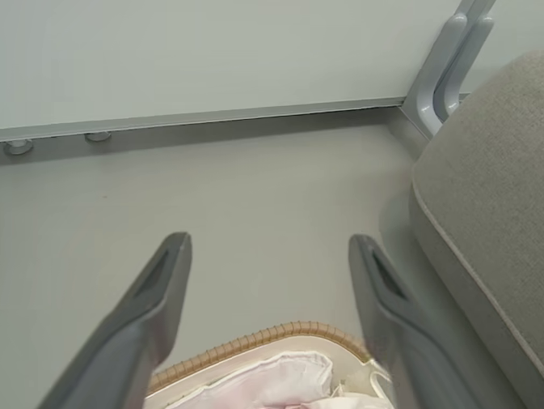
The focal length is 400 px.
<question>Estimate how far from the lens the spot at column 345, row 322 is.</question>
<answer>50.0 cm</answer>
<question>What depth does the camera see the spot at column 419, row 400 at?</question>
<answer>6.6 cm</answer>
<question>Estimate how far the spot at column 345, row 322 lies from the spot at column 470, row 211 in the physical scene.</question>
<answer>19.9 cm</answer>
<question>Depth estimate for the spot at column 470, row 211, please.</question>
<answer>44.1 cm</answer>
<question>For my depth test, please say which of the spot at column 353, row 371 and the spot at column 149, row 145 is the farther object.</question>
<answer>the spot at column 149, row 145</answer>
